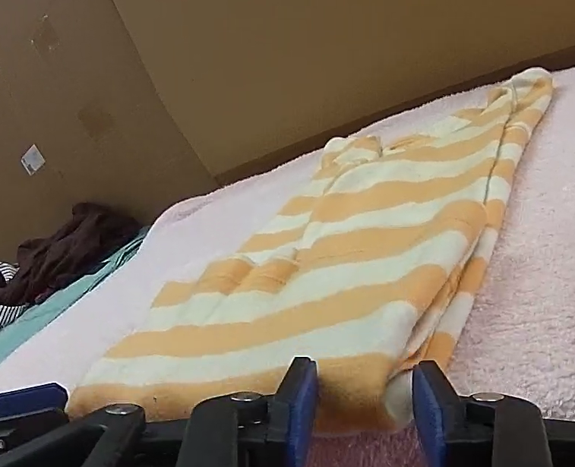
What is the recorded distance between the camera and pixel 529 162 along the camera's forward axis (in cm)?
30.6

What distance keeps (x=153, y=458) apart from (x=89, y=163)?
2.947ft

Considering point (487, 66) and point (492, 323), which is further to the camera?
point (487, 66)

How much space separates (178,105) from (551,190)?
0.55 m

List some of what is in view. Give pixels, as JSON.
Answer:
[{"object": "garment", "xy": [330, 256]}]

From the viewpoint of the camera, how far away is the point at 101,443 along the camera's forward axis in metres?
0.08

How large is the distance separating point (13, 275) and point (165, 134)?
42.9 cm

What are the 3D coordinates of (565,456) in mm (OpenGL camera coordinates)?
(44, -36, -78)

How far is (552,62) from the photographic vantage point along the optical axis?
0.48 meters

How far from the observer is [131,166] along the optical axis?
866 mm

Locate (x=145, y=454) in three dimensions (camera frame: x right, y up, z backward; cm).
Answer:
(-2.4, -3.5, -8.5)

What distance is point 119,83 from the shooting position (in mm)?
790

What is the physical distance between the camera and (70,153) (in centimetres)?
92.5

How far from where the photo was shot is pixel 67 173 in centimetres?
95.6

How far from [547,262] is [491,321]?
0.125 ft

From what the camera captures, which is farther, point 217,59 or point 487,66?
point 217,59

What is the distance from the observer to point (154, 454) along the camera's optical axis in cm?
8.5

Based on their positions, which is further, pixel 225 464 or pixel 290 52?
pixel 290 52
